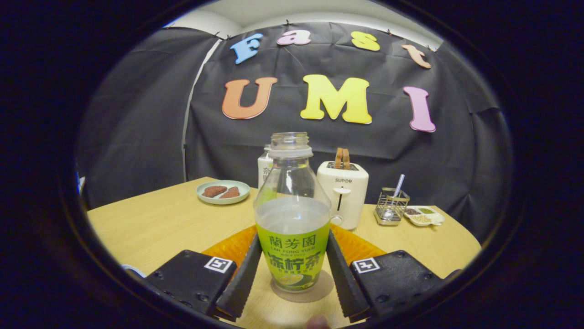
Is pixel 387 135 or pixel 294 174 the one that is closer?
pixel 294 174

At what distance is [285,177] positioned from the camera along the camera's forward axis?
103mm

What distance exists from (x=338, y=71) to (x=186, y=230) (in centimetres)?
91.2

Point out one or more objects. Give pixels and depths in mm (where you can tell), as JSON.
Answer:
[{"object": "wire holder", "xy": [391, 206]}, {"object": "green plate", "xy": [223, 191], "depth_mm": 480}, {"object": "white carton", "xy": [264, 171], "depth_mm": 371}, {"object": "round tan disc", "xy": [325, 289]}, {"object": "uncapped clear bottle", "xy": [292, 214]}, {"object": "white toaster", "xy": [343, 193], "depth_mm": 291}]

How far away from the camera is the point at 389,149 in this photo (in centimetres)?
54.7

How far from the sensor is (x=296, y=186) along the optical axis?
0.101m

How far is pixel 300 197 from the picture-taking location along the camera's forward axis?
0.325 ft

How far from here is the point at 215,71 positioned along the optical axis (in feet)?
2.199

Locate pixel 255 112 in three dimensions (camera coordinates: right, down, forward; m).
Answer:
(-0.197, -0.305, 0.652)

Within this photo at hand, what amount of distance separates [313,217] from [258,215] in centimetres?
4.1

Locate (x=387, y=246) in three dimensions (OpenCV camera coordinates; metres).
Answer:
(0.202, 0.201, 0.230)

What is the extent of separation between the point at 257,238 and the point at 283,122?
603mm

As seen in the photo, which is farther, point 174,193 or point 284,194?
point 174,193

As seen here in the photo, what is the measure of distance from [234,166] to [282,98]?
1.476ft

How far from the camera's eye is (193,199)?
385mm

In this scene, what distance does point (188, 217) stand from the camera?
284mm

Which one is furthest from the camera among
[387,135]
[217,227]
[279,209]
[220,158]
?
[220,158]

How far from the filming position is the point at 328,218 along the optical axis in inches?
4.12
